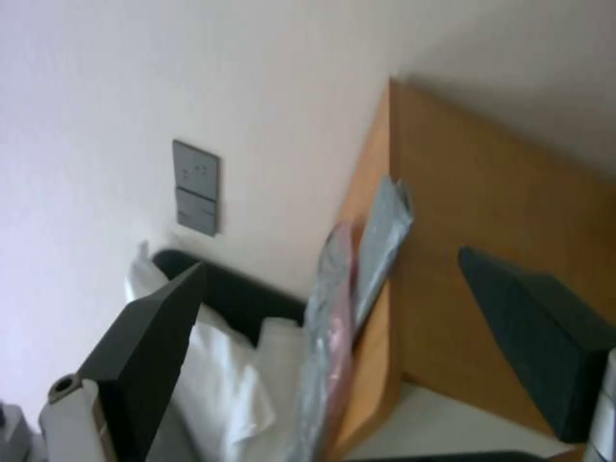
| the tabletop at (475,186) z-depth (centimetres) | 36.9 |
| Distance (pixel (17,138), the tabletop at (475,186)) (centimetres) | 86.1 |
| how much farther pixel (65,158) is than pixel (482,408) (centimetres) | 42.0 |
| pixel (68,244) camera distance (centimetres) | 83.6 |
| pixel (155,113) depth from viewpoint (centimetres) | 56.0 |
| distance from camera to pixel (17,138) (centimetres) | 65.0 |
